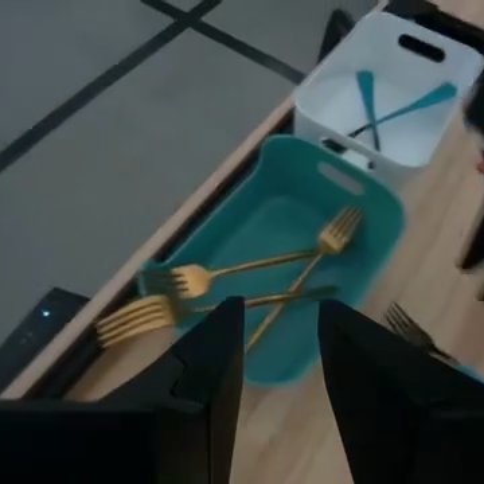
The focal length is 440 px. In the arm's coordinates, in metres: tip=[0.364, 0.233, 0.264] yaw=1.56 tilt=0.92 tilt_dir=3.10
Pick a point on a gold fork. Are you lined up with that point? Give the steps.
Gold fork: at (335, 235)
Going straight down, the gripper lands at: (253, 457)
Error right in the picture ~ 0.076 m
Error up in the picture ~ 0.181 m
Picture right, in the arm's axes = (cos(yaw), sin(yaw)) = (cos(1.56), sin(1.56)) = (0.011, 1.000)
Picture up, in the arm's axes = (-sin(yaw), cos(yaw)) = (-1.000, 0.011)
Move = error right * picture right + error up * picture up = 0.076 * (0.011, 1.000) + 0.181 * (-1.000, 0.011) = (-0.180, 0.078) m
Target = tip + move = (0.364, 0.233) + (-0.180, 0.078) = (0.184, 0.311) m
Distance to move = sqrt((-0.180)**2 + 0.078**2) = 0.196 m
Lined up (within 0.02 m)? 0.196 >= 0.02, so no
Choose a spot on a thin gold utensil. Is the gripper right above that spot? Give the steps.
Thin gold utensil: at (191, 277)
Going straight down, the gripper lands at: (253, 457)
Error right in the picture ~ -0.050 m
Error up in the picture ~ 0.121 m
Picture right, in the arm's axes = (cos(yaw), sin(yaw)) = (cos(1.56), sin(1.56)) = (0.011, 1.000)
Picture up, in the arm's axes = (-sin(yaw), cos(yaw)) = (-1.000, 0.011)
Move = error right * picture right + error up * picture up = -0.050 * (0.011, 1.000) + 0.121 * (-1.000, 0.011) = (-0.122, -0.049) m
Target = tip + move = (0.364, 0.233) + (-0.122, -0.049) = (0.242, 0.184) m
Distance to move = sqrt((-0.122)**2 + (-0.049)**2) = 0.131 m
Lined up (within 0.02 m)? 0.131 >= 0.02, so no
